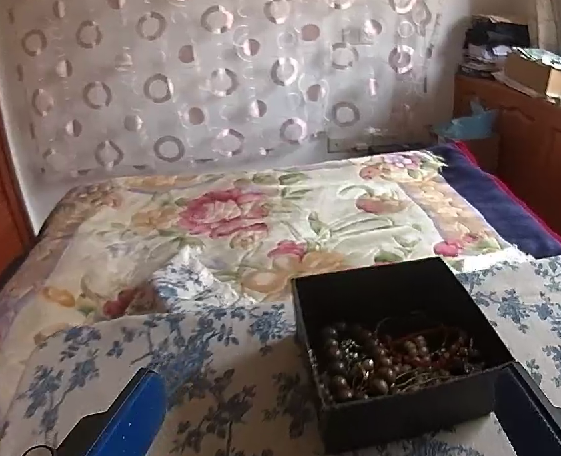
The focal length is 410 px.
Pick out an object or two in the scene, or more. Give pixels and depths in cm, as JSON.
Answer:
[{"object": "black open box", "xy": [402, 411], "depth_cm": 21.9}, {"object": "flowered quilt", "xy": [278, 221], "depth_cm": 111.8}]

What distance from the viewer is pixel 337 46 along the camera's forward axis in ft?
6.342

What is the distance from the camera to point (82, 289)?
2.807 feet

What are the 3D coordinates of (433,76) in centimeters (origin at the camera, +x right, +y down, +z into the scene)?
(81.8, -85.1, 204.2)

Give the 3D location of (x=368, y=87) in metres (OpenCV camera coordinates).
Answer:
(0.447, -0.742, 2.033)

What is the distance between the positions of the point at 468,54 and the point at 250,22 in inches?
47.21

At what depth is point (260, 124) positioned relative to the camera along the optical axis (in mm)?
2079

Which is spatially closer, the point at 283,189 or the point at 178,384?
the point at 178,384

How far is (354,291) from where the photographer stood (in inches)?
12.67

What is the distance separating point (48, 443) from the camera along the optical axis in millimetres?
251

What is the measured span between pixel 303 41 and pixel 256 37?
0.773 ft

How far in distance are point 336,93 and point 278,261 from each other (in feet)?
4.563

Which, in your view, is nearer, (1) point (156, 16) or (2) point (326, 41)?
(1) point (156, 16)

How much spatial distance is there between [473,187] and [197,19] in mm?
1466

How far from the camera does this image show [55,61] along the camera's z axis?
5.697ft

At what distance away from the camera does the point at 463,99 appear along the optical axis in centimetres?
202.6

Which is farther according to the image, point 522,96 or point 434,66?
point 434,66

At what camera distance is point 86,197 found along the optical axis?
4.186 feet
